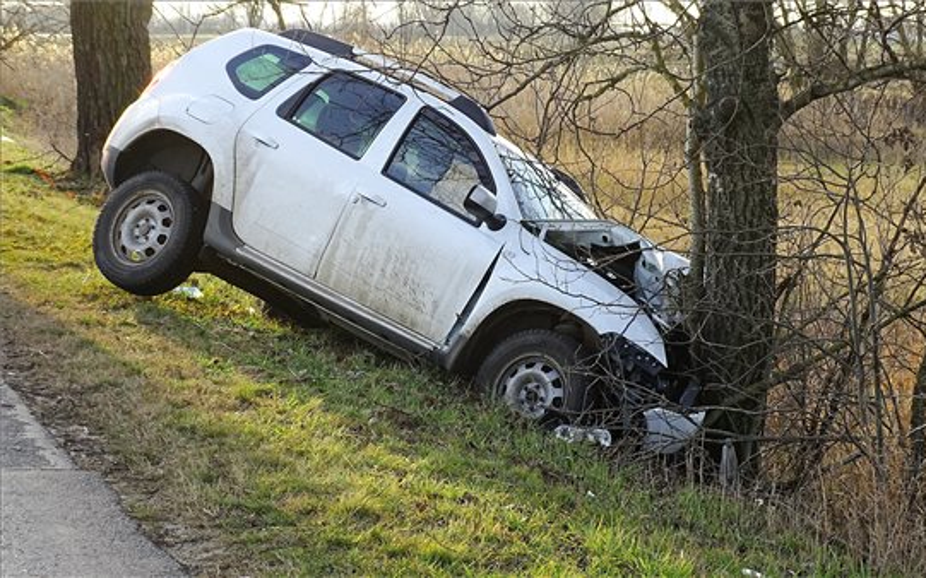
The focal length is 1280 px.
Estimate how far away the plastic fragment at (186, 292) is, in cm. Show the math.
Endpoints: (173, 290), (204, 294)
Physical size: about 24.7 cm
Size in pixels = sqrt((204 - 173)^2 + (294 - 290)^2) = 31 px
Distance from the camera = focal length * physical size / size in pixels = 1280 * 24.7 / 31 = 1019.9 cm
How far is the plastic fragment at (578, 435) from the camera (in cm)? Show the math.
Endpoints: (552, 430), (612, 439)
Physical size: about 36.8 cm
Size in pixels = sqrt((612 - 552)^2 + (439 - 430)^2) = 61 px
Distance from the camera = focal length * physical size / size in pixels = 1280 * 36.8 / 61 = 772.2 cm
